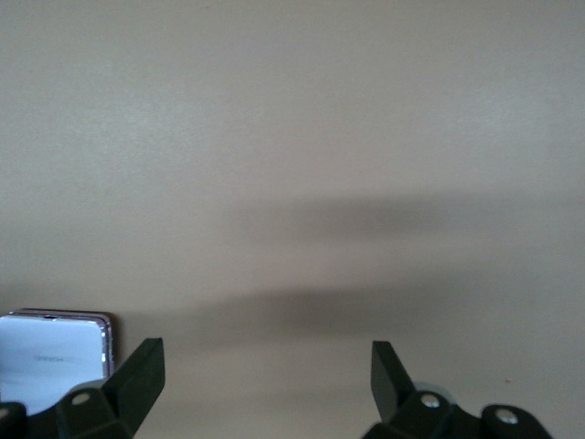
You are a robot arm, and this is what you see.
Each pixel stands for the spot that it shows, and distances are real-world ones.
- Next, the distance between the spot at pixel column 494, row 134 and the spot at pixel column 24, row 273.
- 35.7cm
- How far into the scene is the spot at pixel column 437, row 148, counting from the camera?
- 25.5cm
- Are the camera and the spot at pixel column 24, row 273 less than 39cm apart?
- yes
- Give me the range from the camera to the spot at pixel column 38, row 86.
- 23.9cm
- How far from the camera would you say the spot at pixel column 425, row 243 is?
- 26.4cm
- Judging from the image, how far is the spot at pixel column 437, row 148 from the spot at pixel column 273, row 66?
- 13.0cm
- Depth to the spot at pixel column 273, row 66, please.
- 24.3cm
